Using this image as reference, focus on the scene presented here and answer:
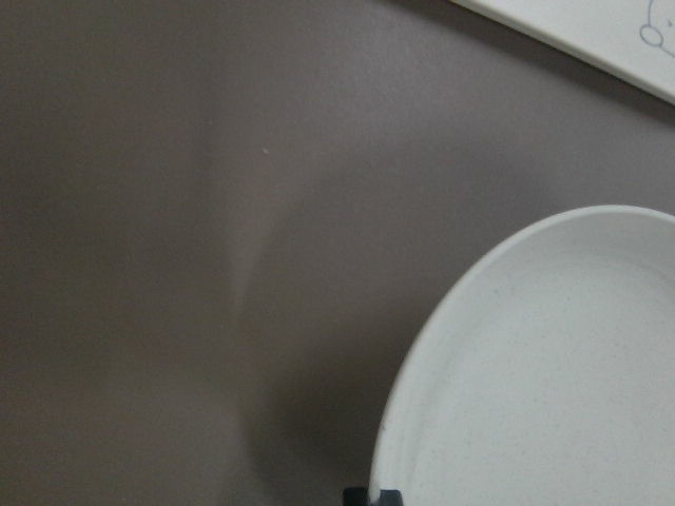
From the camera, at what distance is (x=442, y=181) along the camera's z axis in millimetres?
234

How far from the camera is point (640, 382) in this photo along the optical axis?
205mm

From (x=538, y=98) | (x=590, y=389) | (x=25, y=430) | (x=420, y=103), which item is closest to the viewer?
(x=25, y=430)

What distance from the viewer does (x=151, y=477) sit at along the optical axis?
0.184 metres

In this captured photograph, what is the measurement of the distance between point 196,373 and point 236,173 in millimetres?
81

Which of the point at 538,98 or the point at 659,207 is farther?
the point at 659,207

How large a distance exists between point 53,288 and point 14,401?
41mm

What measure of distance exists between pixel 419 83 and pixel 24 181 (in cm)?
17.0

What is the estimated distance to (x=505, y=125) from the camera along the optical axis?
0.813 ft

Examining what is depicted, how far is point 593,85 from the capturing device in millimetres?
268

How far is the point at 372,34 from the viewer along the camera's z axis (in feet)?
0.730

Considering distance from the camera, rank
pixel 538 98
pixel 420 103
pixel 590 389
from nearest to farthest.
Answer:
1. pixel 590 389
2. pixel 420 103
3. pixel 538 98

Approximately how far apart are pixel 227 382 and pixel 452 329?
0.090 meters

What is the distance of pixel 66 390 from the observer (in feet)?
0.577

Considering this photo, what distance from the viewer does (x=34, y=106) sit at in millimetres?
175

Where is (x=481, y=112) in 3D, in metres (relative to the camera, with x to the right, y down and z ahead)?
(0.071, -0.071, 0.243)

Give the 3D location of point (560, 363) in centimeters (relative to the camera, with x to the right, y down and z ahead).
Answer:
(8.7, 4.2, 19.2)

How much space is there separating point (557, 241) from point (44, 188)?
188mm

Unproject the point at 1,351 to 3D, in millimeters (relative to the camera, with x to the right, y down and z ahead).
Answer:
(-116, 33, 169)

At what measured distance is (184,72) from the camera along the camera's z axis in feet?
0.634

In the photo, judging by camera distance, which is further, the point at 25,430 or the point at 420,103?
the point at 420,103

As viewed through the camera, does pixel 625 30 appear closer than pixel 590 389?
No

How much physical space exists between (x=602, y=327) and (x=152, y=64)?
20.7 cm
